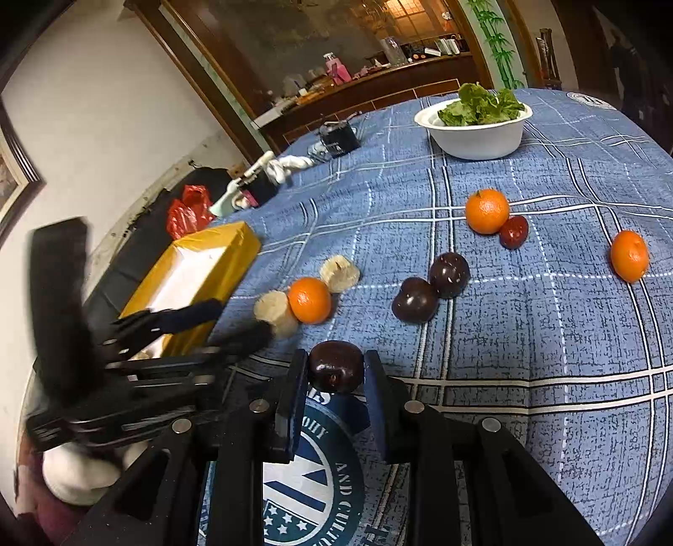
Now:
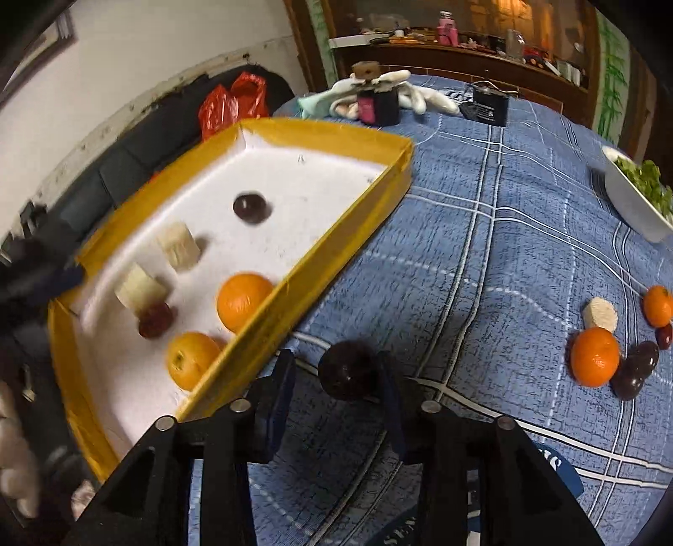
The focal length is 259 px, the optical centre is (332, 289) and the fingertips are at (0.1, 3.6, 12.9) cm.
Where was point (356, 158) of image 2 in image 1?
[223, 246]
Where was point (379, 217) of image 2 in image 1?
[232, 277]
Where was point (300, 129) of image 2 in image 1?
[206, 236]
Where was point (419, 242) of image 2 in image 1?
[255, 281]
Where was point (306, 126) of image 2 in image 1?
[208, 233]
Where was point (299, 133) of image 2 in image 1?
[206, 239]
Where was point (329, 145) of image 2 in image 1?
[218, 242]
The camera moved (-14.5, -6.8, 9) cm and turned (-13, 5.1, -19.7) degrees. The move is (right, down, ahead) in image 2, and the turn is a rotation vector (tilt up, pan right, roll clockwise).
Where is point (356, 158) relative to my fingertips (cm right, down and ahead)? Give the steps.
In image 1: (223, 246)
Lens distortion: too large to triangulate
Estimated depth ≈ 21.5 cm
Right of the camera ≈ 2.2 cm
Down from the camera ≈ -12.1 cm
From the fingertips = (right, down, depth) - fingertips = (2.2, -12.1, 21.5) - (0.1, 3.6, 12.9) = (2.1, -15.7, 8.6) cm
Is that point where the fingertips would close? no
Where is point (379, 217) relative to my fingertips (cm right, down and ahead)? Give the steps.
In image 1: (232, 277)
Lens distortion: small
With the camera's turn undone = (232, 277) rotated by (13, -5.1, 19.7) degrees = (220, 175)
Disparity in x = 220 - 379 = -159 px
Pixels from centre = 220 - 332 = -112 px
Depth = (focal length · move right - pixels from centre · move ahead) / disparity = (259 · (-14.5) - (-112) · 9) / (-159) = (-3755.5 - (-1008)) / (-159) = -2747.5 / (-159) = 17.3 cm
Right of the camera ≈ 3.2 cm
Down from the camera ≈ -5.0 cm
From the fingertips = (right, down, depth) - fingertips = (3.2, -5.0, 17.3) - (0.1, 3.6, 12.9) = (3.1, -8.6, 4.4) cm
Is that point where the fingertips would close? no
